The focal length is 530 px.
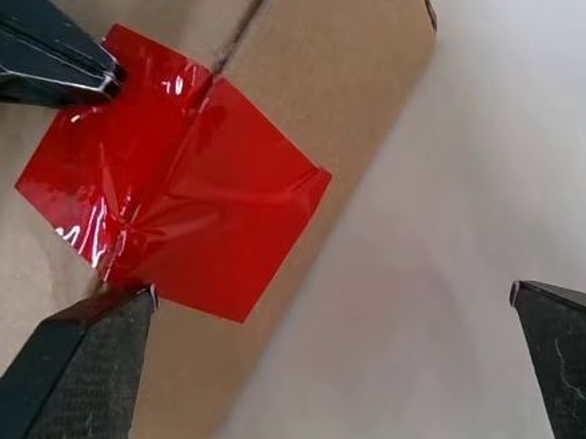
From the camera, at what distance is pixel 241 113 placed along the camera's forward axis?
0.10m

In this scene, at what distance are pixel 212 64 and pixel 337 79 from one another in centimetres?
3.2

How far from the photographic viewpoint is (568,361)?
0.08 meters

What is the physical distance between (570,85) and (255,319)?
0.10 meters

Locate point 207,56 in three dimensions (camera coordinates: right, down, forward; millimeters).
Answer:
(-16, -30, 100)

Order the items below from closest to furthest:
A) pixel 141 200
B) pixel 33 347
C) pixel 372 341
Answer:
1. pixel 33 347
2. pixel 141 200
3. pixel 372 341

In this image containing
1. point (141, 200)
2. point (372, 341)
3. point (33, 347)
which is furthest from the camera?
point (372, 341)

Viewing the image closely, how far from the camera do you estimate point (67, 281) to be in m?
0.10

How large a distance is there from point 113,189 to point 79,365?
4.2 centimetres

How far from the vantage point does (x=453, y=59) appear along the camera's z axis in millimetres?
144

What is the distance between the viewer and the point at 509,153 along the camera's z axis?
129mm

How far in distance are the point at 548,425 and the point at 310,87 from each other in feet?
0.29

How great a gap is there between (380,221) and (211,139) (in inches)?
2.22

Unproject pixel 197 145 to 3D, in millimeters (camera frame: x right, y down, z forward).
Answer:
(-18, -14, 100)

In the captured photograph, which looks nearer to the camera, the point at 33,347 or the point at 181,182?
the point at 33,347

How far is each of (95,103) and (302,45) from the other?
0.143 feet

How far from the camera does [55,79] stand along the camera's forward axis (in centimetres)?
10.1

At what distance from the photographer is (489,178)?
129 mm

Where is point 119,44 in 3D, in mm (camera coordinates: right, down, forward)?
(-36, -36, 111)

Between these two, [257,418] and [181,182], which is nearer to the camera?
[181,182]

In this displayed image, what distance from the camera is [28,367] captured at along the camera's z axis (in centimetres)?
6.5

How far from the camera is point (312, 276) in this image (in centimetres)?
14.6

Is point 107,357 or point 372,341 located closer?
point 107,357
